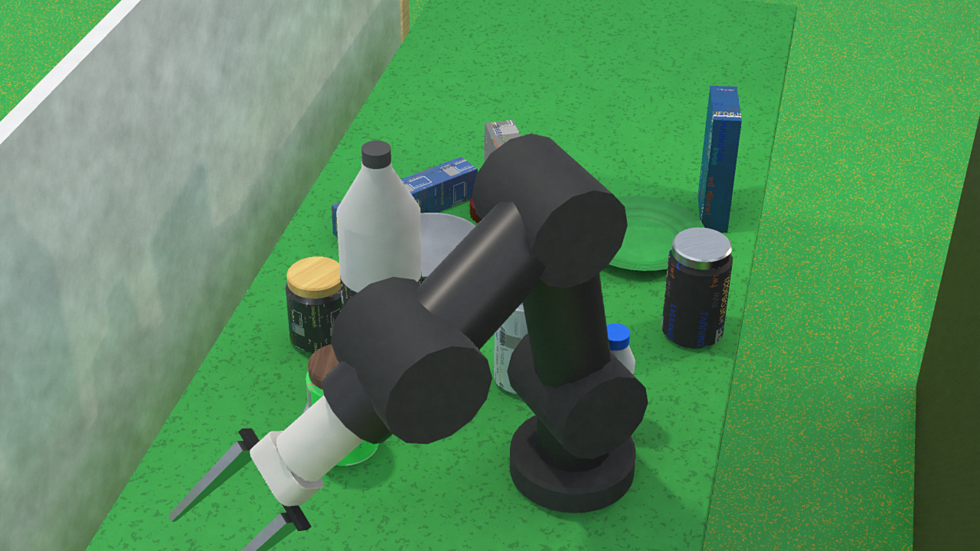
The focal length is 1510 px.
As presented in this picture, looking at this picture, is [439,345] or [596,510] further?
[596,510]

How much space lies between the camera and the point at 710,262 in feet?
5.559

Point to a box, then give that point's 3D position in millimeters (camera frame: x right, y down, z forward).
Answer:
(719, 157), at (289, -149, 1897)

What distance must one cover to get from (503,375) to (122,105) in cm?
51.5

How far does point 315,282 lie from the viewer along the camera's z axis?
170.7cm

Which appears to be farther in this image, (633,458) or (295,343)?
(295,343)

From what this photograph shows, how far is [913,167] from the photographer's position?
11.626 ft

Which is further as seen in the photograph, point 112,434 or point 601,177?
point 601,177

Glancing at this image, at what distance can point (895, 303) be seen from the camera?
10.219 ft

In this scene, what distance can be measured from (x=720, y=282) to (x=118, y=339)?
0.694 m

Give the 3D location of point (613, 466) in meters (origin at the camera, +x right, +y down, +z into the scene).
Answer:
(0.128, 0.198, 1.558)

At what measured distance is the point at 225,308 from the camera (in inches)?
81.08

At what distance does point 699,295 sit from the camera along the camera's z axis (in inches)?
67.60

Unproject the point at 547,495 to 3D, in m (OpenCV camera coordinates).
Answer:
(0.058, 0.225, 1.541)

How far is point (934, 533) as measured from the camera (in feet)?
7.576

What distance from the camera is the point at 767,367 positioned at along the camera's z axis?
294.2cm

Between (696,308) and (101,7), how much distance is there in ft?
9.435

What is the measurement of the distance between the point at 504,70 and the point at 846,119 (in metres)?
1.650
